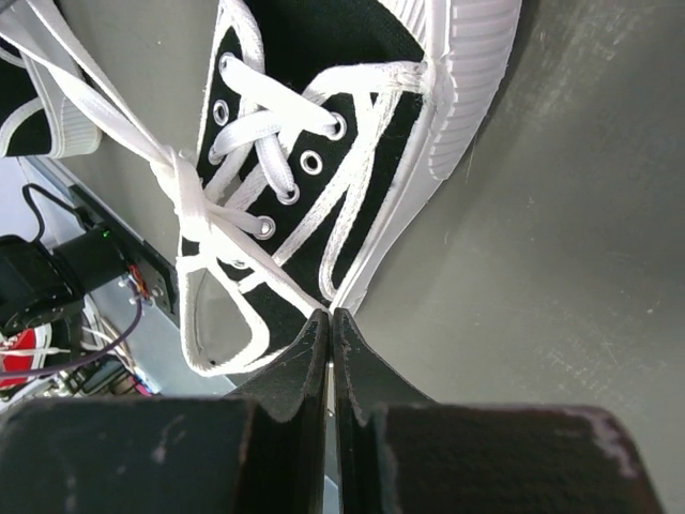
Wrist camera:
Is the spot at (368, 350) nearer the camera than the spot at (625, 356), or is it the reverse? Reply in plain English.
Looks like the spot at (368, 350).

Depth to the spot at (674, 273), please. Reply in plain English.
5 in or so.

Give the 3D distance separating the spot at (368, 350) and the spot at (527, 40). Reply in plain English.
4 in

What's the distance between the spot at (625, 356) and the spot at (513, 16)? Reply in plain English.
The distance is about 5 in.

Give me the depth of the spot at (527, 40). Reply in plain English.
Maybe 5 in.

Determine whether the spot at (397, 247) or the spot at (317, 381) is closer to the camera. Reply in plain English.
I'd say the spot at (317, 381).

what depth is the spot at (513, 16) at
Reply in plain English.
Roughly 4 in from the viewpoint.

